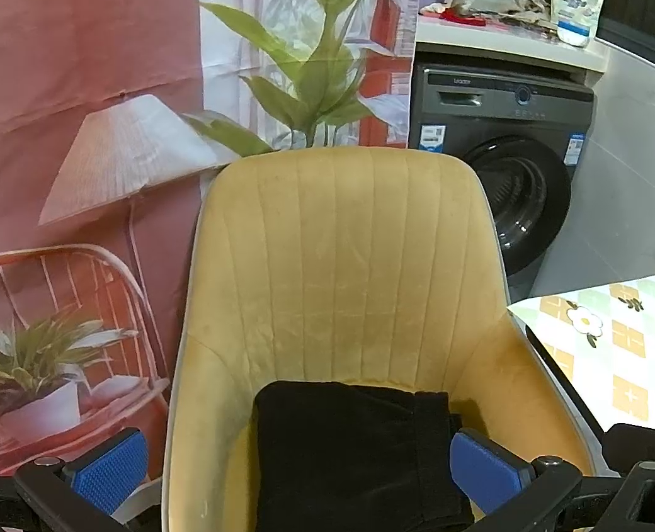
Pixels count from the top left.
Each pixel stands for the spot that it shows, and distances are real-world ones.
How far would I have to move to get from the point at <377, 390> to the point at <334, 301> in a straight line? ~0.137 metres
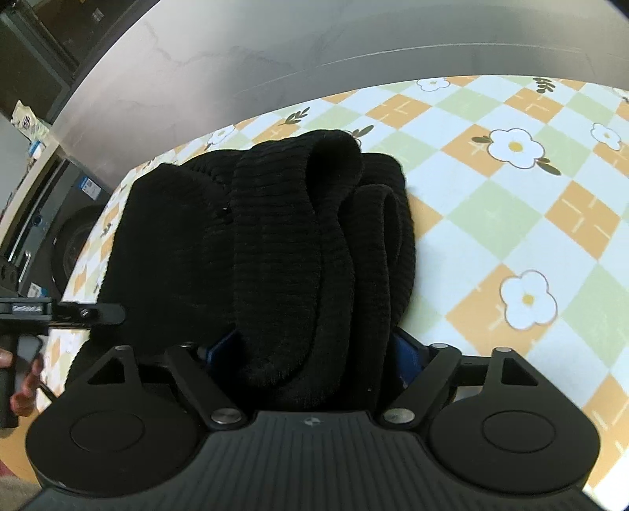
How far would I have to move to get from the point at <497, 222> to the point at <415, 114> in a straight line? ~0.149 metres
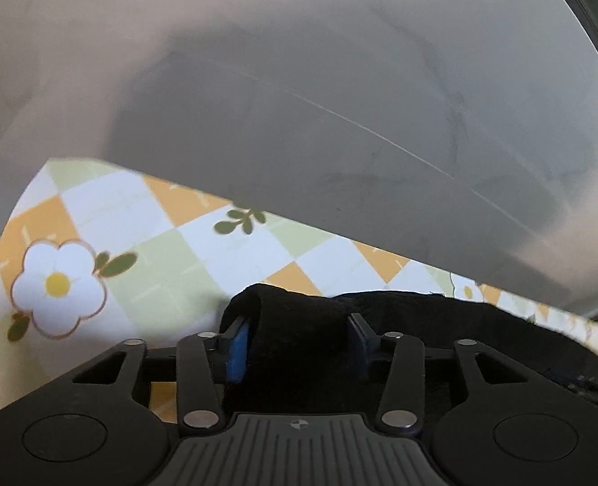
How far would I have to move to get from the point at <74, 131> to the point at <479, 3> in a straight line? ~0.517 metres
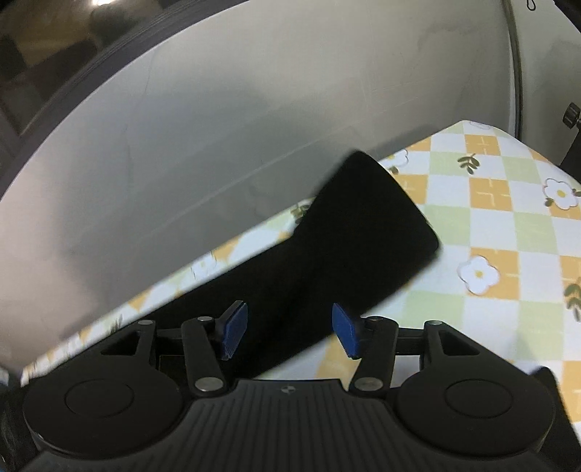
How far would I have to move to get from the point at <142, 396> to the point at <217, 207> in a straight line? ~0.478 metres
